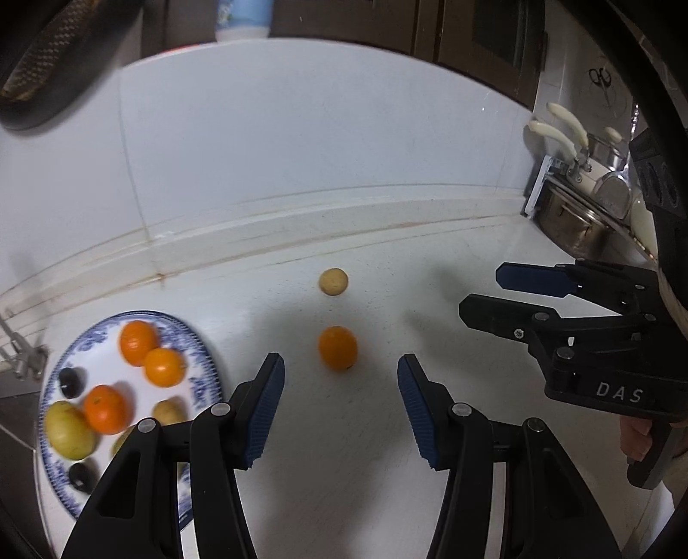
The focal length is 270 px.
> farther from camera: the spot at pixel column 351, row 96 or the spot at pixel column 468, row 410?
the spot at pixel column 351, row 96
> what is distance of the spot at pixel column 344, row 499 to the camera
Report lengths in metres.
0.129 meters
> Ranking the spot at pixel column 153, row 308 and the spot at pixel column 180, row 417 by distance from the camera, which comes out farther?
the spot at pixel column 153, row 308
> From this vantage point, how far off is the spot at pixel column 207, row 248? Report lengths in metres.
0.271 meters
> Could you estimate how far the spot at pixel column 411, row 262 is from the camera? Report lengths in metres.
0.317 meters
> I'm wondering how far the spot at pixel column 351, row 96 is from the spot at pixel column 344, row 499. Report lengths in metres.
0.359 meters
